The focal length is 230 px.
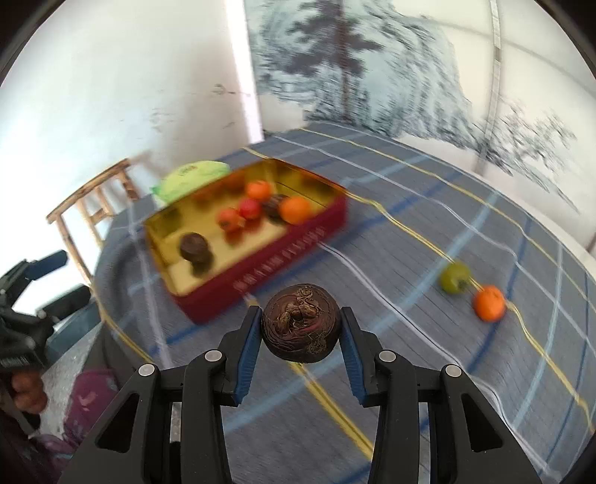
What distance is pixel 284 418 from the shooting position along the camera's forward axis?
5.74 inches

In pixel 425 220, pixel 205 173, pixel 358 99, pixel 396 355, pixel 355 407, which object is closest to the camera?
pixel 396 355

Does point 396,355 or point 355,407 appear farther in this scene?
point 355,407

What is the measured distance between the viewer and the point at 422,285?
227 mm

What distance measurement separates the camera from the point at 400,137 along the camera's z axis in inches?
25.21

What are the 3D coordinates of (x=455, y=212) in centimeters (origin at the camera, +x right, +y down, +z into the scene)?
(26.5, -6.7, 31.9)

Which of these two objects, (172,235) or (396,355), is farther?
(172,235)

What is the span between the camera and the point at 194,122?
2.815ft

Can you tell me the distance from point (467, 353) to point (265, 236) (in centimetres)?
28.0

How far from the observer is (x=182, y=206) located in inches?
12.11

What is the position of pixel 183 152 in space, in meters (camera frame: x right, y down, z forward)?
(-0.540, -0.462, 0.900)

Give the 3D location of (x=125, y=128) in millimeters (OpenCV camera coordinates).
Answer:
(-718, -510, 639)

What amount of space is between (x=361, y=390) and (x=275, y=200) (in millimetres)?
285

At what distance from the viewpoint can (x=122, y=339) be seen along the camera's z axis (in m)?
0.226

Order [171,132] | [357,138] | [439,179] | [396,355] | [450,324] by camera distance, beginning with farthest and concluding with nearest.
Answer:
[171,132]
[357,138]
[439,179]
[450,324]
[396,355]

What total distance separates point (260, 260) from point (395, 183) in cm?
30.4

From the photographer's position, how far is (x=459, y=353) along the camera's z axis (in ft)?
0.540

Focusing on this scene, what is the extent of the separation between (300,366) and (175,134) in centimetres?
105.8

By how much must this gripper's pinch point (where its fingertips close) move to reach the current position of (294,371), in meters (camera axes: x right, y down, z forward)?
(-0.005, 0.067, 0.048)

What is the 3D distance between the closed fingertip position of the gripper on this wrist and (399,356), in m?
0.066

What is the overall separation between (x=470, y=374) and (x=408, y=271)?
138 millimetres

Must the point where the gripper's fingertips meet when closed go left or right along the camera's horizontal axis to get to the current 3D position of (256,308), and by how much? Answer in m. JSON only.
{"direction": "left", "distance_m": 0.023}

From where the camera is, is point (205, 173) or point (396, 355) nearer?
point (396, 355)

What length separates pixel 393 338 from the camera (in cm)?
19.0

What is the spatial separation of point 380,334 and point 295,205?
187 mm

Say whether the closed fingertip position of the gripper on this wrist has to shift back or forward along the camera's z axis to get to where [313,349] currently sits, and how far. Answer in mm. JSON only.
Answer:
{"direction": "back", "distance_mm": 29}

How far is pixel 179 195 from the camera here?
313 mm
